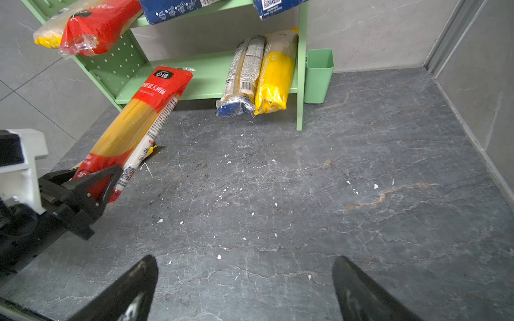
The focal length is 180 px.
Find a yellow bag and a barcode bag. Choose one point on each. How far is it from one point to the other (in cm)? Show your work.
Yellow bag: at (277, 70), depth ~ 34.3 cm
Barcode bag: at (236, 103), depth ~ 32.7 cm
Offset across the image ~ 10.0 cm
Depth offset = 34.3 - 32.7 = 1.6 cm
Total distance = sqrt(offset across the image**2 + depth offset**2) = sqrt(10.0**2 + 1.6**2) = 10.1 cm
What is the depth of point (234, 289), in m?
0.300
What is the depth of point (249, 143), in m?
0.477
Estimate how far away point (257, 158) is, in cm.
44.4
